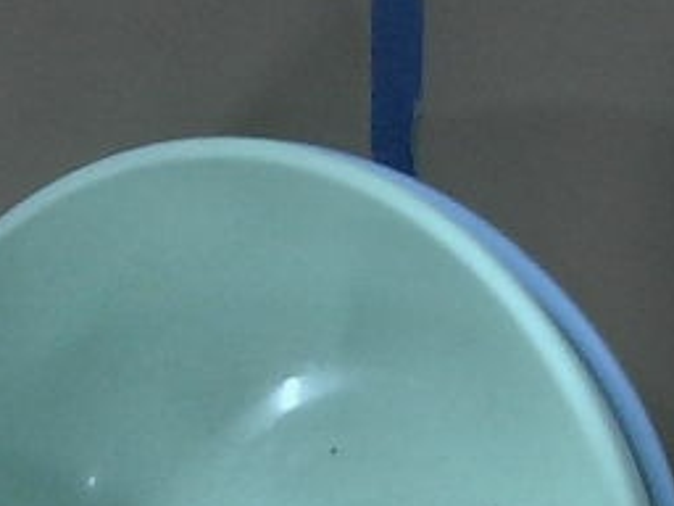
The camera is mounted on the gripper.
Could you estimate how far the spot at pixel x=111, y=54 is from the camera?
25.5 cm.
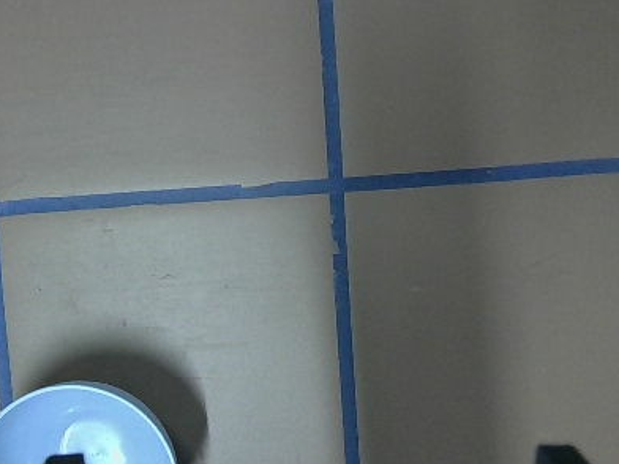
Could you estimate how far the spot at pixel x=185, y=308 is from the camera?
50.9 cm.
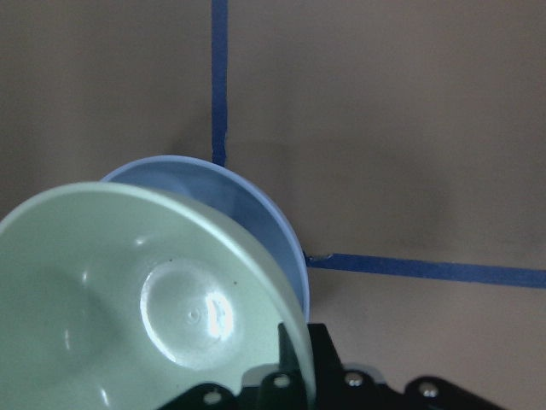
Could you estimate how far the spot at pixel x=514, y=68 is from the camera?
19.4 cm.
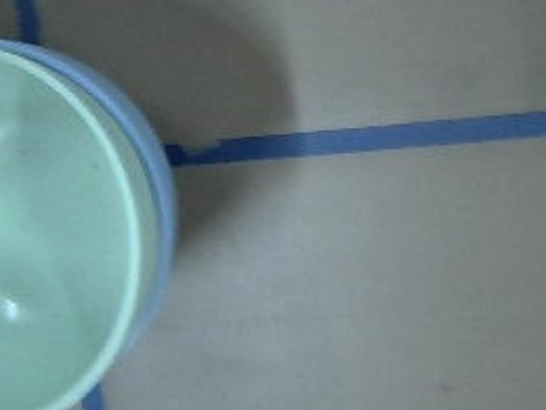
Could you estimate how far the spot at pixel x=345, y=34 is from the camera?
36.5 cm.
